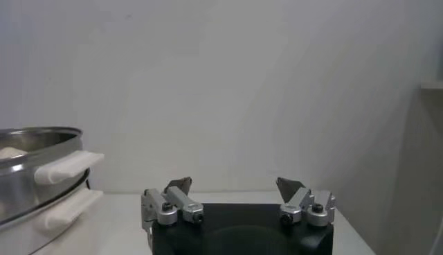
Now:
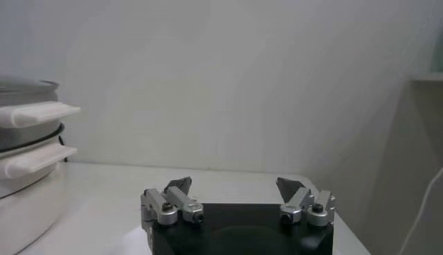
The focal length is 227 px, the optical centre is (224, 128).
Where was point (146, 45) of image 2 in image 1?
[156, 79]
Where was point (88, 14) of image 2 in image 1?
[101, 56]
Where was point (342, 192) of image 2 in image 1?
[359, 204]
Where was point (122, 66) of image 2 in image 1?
[135, 101]
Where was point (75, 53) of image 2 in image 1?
[92, 92]
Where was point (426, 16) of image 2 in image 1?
[426, 26]
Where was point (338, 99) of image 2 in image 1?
[346, 113]
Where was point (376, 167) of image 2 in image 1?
[392, 176]
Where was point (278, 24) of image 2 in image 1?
[280, 48]
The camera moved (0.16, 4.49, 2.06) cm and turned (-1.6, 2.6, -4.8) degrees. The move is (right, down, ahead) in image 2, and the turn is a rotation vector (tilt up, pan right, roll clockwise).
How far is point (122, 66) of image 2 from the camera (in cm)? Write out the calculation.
In image 1: (135, 101)
Lens distortion: small
Corrected for the turn = (135, 101) rotated by (1.6, -2.6, 4.8) degrees = (125, 86)
Shift in y = 86 - 66 = 20 px
Pixels from centre = 86 - 128 = -42 px
Depth = (focal length · move down - pixels from centre · move ahead) / shift = (227 · 4.49 - (-42) · 2.06) / 20 = (1019.23 - (-86.52)) / 20 = 1105.75 / 20 = 55.3 cm
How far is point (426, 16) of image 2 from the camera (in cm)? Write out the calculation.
In image 1: (426, 26)
Lens distortion: small
Corrected for the turn = (426, 26) rotated by (1.6, -2.6, 4.8) degrees = (418, 39)
Shift in y = 39 - 16 = 23 px
Pixels from centre = 39 - 128 = -89 px
Depth = (focal length · move down - pixels from centre · move ahead) / shift = (227 · 4.49 - (-89) · 2.06) / 23 = (1019.23 - (-183.34)) / 23 = 1202.57 / 23 = 52.3 cm
